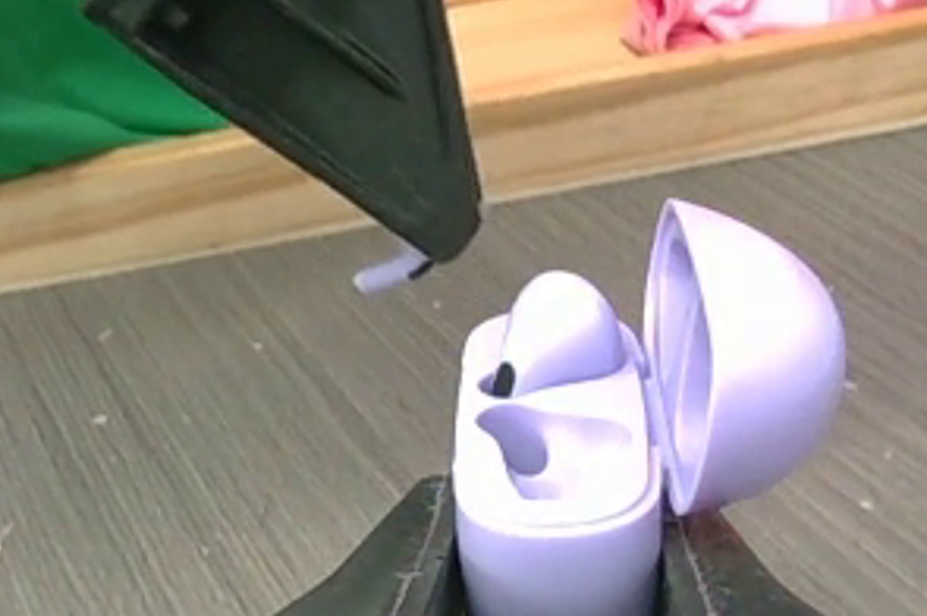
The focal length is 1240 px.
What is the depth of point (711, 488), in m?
0.114
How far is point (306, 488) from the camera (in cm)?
42.1
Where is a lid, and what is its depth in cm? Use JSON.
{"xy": [743, 334], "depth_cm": 11.3}
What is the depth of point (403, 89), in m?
0.245
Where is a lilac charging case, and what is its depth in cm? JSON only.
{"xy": [714, 403], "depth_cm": 11.1}
